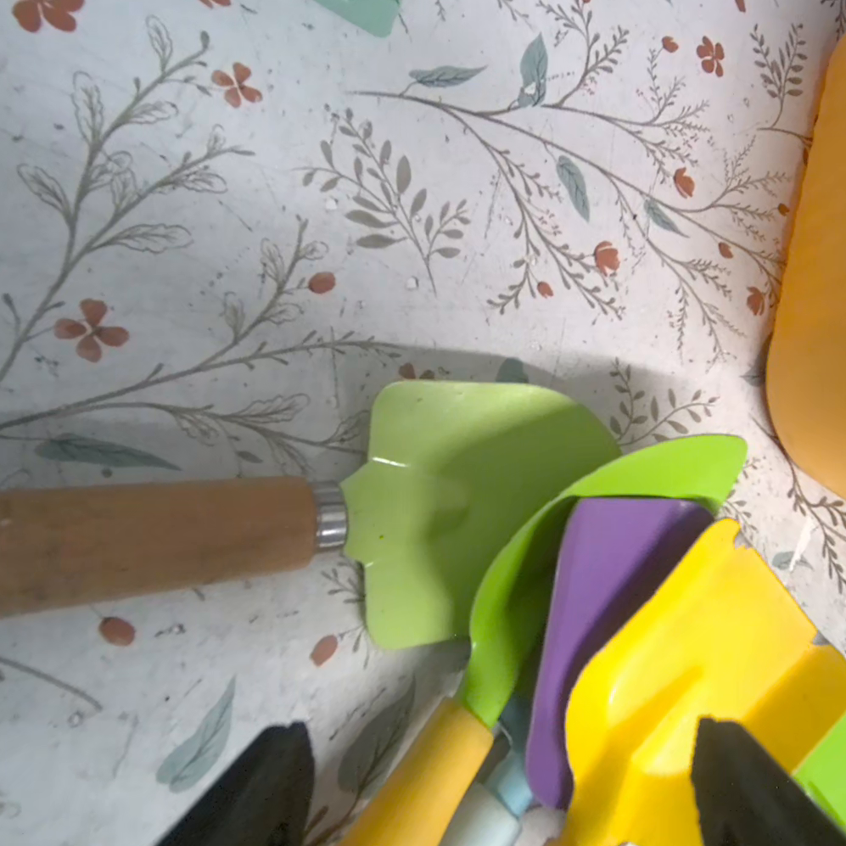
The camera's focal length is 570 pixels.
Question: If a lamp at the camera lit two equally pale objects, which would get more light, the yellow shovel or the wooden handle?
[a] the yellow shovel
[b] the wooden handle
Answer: [b]

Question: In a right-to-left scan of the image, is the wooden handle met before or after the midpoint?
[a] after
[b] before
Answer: [a]

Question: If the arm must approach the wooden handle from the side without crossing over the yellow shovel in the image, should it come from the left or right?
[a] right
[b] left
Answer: [b]

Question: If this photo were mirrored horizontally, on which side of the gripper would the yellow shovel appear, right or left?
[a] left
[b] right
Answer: [a]

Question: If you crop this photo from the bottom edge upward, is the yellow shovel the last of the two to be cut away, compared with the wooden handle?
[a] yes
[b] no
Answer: [b]

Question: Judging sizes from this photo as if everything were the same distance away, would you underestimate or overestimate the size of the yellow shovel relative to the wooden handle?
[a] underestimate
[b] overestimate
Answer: [a]

